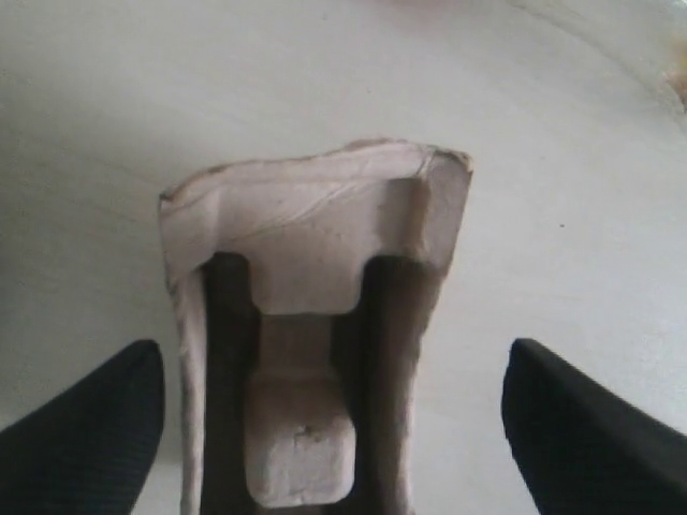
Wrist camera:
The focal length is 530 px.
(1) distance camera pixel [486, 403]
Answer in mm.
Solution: 188 millimeters
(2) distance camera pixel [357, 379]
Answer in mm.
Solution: 143 millimeters
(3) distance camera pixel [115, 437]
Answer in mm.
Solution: 91 millimeters
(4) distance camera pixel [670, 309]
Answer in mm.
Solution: 196 millimeters
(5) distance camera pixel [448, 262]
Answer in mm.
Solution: 123 millimeters
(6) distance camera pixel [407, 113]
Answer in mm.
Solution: 168 millimeters
